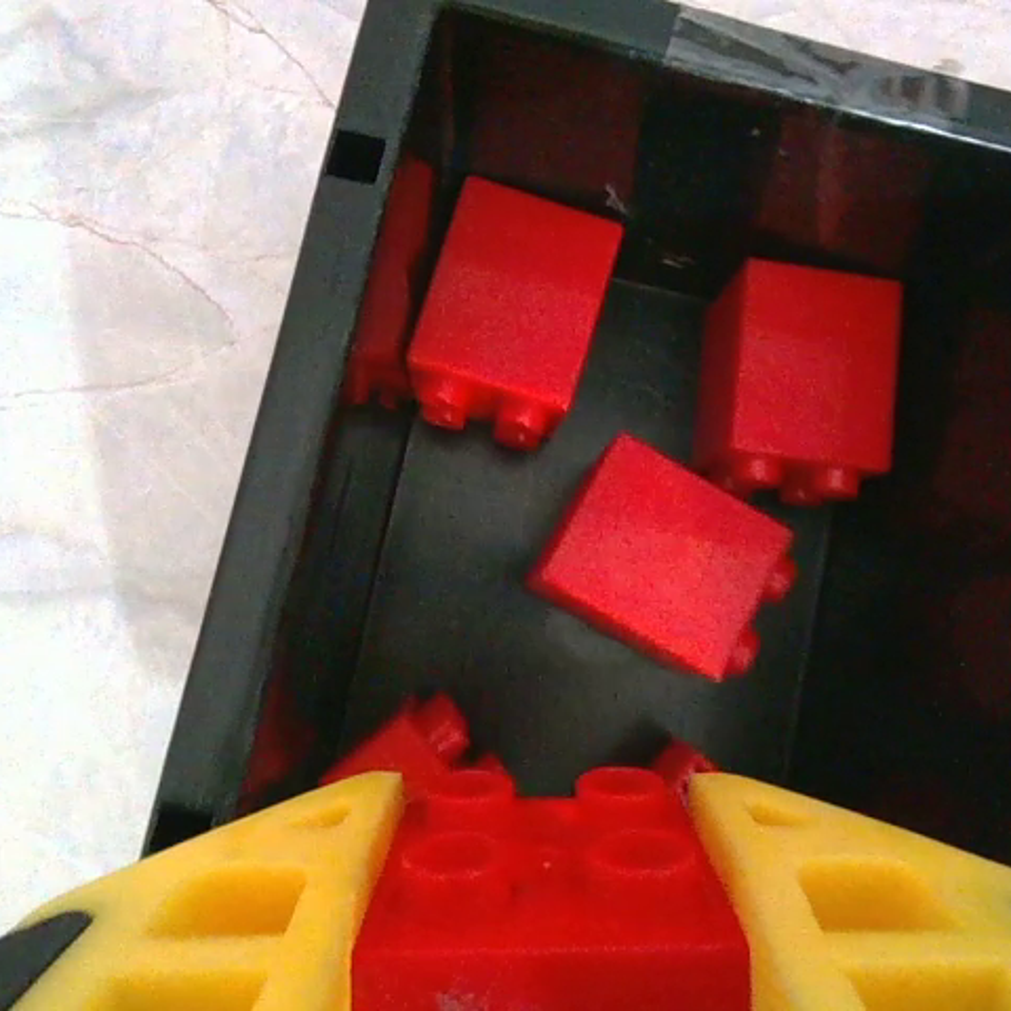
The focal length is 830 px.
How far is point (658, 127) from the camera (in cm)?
13.1
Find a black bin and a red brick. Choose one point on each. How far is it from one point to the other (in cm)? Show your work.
Black bin: at (270, 506), depth ≈ 10.4 cm
Red brick: at (554, 959), depth ≈ 5.9 cm
Difference in the image plane ≈ 4.8 cm
Depth difference = 10.4 − 5.9 = 4.5 cm
Distance = √(difference in the image plane² + depth difference²) = √(4.8² + 4.5²) = 6.6 cm
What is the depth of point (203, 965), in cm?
5.7
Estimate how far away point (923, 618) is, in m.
0.143
